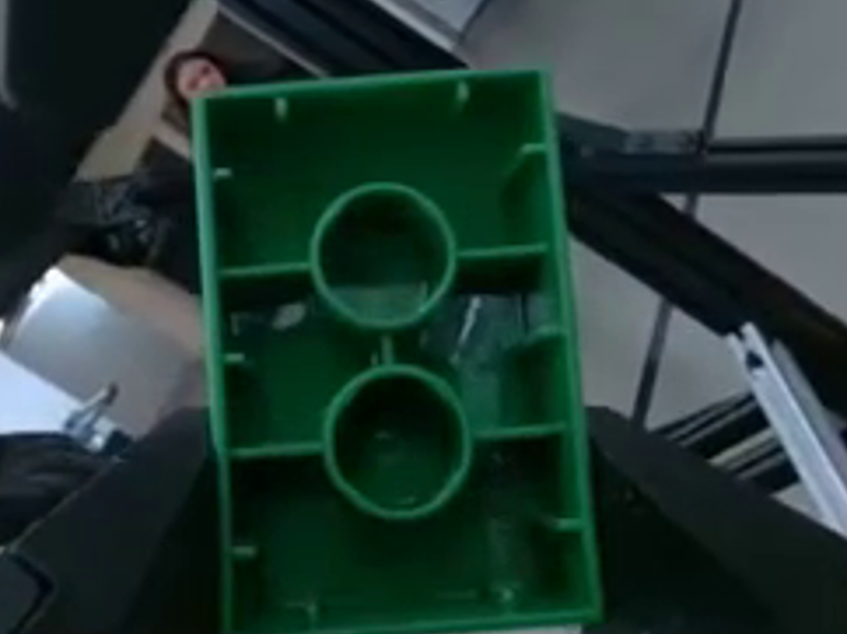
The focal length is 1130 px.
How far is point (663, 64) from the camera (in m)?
3.969
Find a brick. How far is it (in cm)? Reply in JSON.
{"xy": [400, 355], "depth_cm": 9.9}
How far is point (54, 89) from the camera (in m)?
0.105
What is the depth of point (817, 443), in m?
0.562
